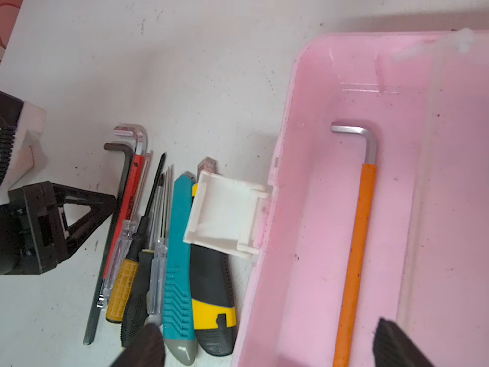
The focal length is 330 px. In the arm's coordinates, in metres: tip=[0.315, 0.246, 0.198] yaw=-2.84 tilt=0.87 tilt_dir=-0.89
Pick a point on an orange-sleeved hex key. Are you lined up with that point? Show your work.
Orange-sleeved hex key: at (353, 267)
Where the gripper would land if lowered straight down: (355, 295)
Error right in the picture: about 0.001 m
Error up in the picture: about 0.019 m
Picture right, in the arm's axes = (cos(yaw), sin(yaw)) = (cos(-2.84), sin(-2.84)) = (-0.955, -0.297)
Picture up, in the arm's axes = (-sin(yaw), cos(yaw)) = (0.297, -0.955)
Move = error right * picture right + error up * picture up = 0.001 * (-0.955, -0.297) + 0.019 * (0.297, -0.955) = (0.005, -0.018) m
New position = tip + move = (0.315, 0.246) + (0.005, -0.018) = (0.320, 0.228) m
Distance to move = sqrt(0.005^2 + (-0.018)^2) = 0.019 m
Lined up (within 0.02 m)? 0.019 < 0.02, so yes
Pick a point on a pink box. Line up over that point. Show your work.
Pink box: at (269, 267)
Where the gripper would land if lowered straight down: (355, 295)
Error right in the picture: about -0.051 m
Error up in the picture: about 0.019 m
Picture right, in the arm's axes = (cos(yaw), sin(yaw)) = (cos(-2.84), sin(-2.84)) = (-0.955, -0.297)
Picture up, in the arm's axes = (-sin(yaw), cos(yaw)) = (0.297, -0.955)
Move = error right * picture right + error up * picture up = -0.051 * (-0.955, -0.297) + 0.019 * (0.297, -0.955) = (0.054, -0.003) m
New position = tip + move = (0.315, 0.246) + (0.054, -0.003) = (0.369, 0.243) m
Distance to move = sqrt(0.054^2 + (-0.003)^2) = 0.054 m
Already lined up (within 0.02 m)? 0.054 >= 0.02, so no
